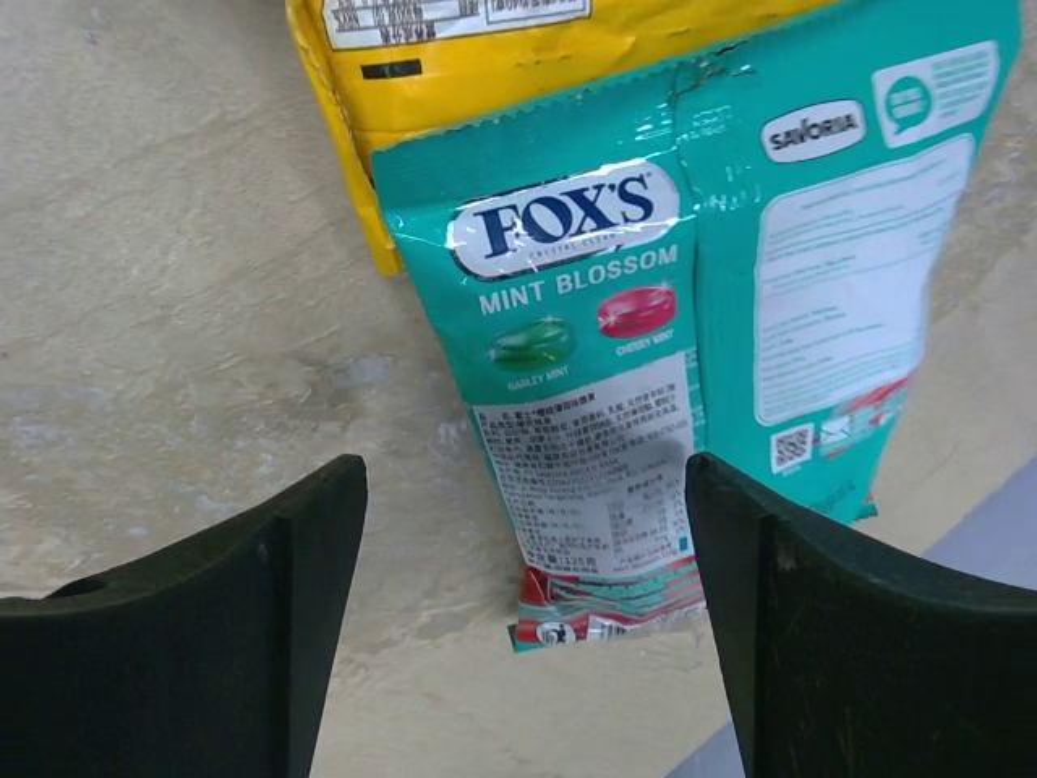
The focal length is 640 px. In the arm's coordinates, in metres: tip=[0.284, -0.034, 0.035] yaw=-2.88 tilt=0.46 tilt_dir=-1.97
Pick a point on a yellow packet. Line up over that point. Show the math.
Yellow packet: pixel (397, 68)
Where the gripper would land: (524, 464)
Offset right in the picture ≈ -0.020 m
Offset up in the picture ≈ 0.084 m
Picture right, in the arm's axes = (cos(yaw), sin(yaw)) = (cos(-2.88), sin(-2.88)) = (-0.966, -0.259)
Picture up, in the arm's axes = (-sin(yaw), cos(yaw)) = (0.259, -0.966)
Move = offset right * picture right + offset up * picture up = -0.020 * (-0.966, -0.259) + 0.084 * (0.259, -0.966) = (0.041, -0.076) m
Goal = tip + move = (0.284, -0.034) + (0.041, -0.076) = (0.325, -0.110) m
Length of the move = sqrt(0.041^2 + (-0.076)^2) = 0.086 m
Lined up before the move (within 0.02 m)? 0.086 >= 0.02, so no
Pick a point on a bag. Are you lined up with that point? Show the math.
Bag: pixel (635, 250)
Where the gripper would land: (524, 464)
Offset right in the picture ≈ 0.022 m
Offset up in the picture ≈ 0.051 m
Picture right, in the arm's axes = (cos(yaw), sin(yaw)) = (cos(-2.88), sin(-2.88)) = (-0.966, -0.259)
Picture up, in the arm's axes = (-sin(yaw), cos(yaw)) = (0.259, -0.966)
Move = offset right * picture right + offset up * picture up = 0.022 * (-0.966, -0.259) + 0.051 * (0.259, -0.966) = (-0.008, -0.055) m
Goal = tip + move = (0.284, -0.034) + (-0.008, -0.055) = (0.276, -0.089) m
Length of the move = sqrt((-0.008)^2 + (-0.055)^2) = 0.056 m
Lined up (within 0.02 m)? 0.056 >= 0.02, so no
